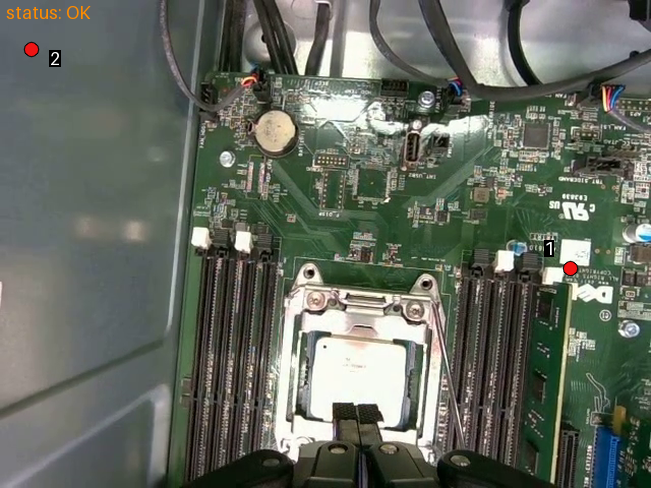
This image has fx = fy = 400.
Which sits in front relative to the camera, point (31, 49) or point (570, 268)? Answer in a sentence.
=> Point (31, 49) sits closer.
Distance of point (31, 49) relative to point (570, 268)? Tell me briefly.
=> About 0.216 m, straight-line.
